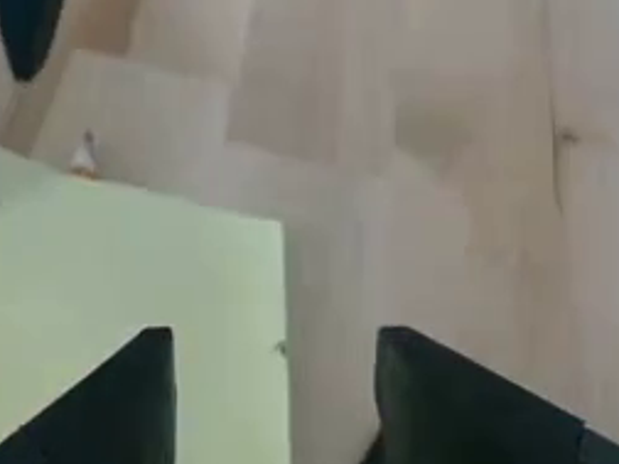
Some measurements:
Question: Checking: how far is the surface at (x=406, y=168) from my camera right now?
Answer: 208 millimeters.

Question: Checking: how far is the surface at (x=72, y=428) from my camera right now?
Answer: 72 millimeters.

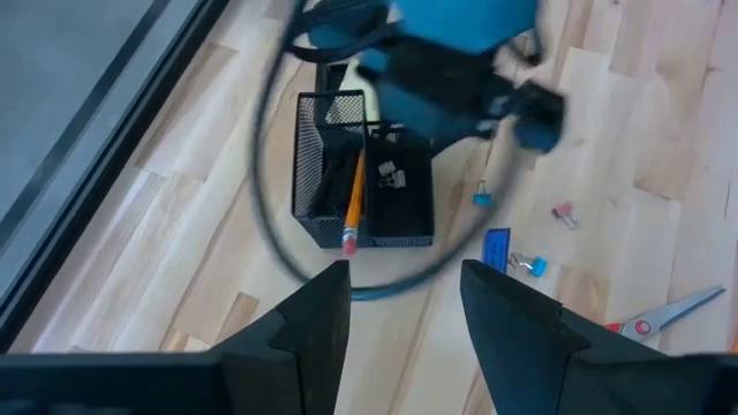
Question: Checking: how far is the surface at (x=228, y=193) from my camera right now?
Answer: 381 millimeters.

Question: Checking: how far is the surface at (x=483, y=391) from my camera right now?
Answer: 303 millimeters.

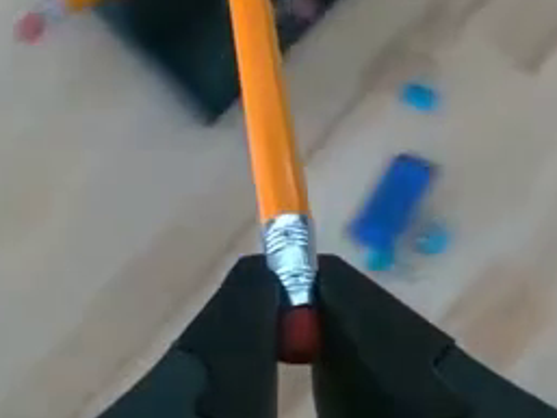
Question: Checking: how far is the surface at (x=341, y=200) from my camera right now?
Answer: 348 millimeters.

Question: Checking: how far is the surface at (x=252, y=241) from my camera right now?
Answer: 342 millimeters.

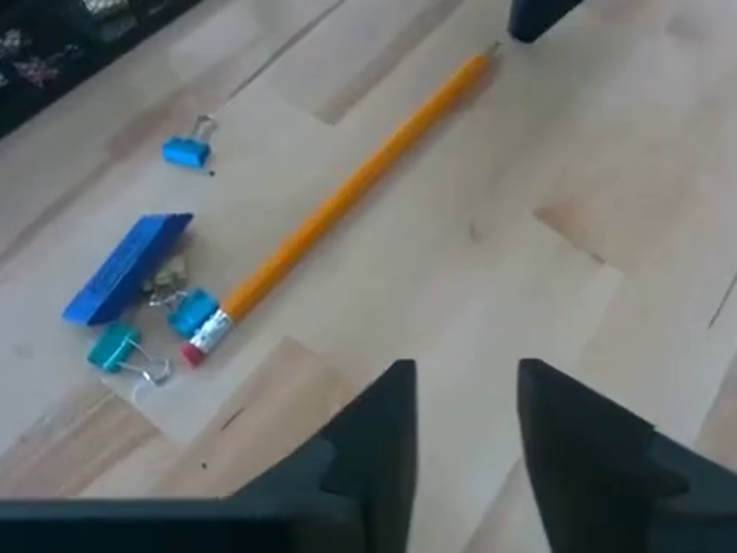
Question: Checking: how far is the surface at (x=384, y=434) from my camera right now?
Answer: 73 millimeters.

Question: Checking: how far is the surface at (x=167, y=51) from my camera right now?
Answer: 256 millimeters.

